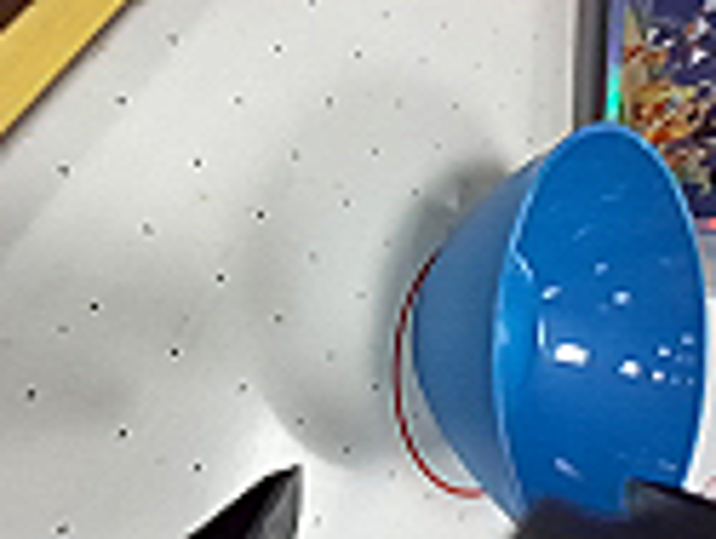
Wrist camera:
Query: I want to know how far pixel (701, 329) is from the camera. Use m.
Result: That's 0.239 metres.
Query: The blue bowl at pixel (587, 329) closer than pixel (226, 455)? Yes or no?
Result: No.
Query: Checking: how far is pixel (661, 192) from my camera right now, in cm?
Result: The depth is 22.5 centimetres.
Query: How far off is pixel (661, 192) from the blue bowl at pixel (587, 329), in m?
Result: Best guess: 0.075 metres.
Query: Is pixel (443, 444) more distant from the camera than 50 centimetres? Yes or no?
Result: No.
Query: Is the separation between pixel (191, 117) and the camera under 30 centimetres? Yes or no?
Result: Yes.
